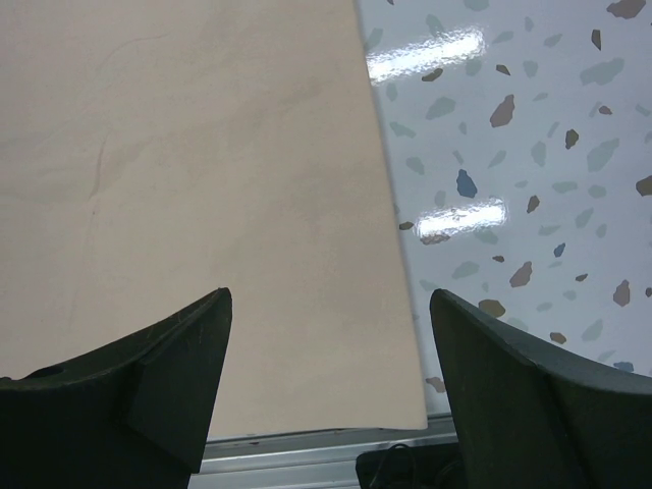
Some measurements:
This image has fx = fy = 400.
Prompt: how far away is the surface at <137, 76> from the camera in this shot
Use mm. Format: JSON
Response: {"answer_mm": 285}

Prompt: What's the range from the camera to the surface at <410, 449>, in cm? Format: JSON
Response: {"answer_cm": 36}

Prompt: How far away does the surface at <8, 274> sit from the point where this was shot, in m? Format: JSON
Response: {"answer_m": 0.35}

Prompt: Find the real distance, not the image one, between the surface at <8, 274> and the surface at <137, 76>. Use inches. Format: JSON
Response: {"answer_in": 8}

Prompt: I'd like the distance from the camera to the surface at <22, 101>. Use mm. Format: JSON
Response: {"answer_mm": 299}

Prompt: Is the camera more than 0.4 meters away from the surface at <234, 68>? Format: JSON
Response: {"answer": false}

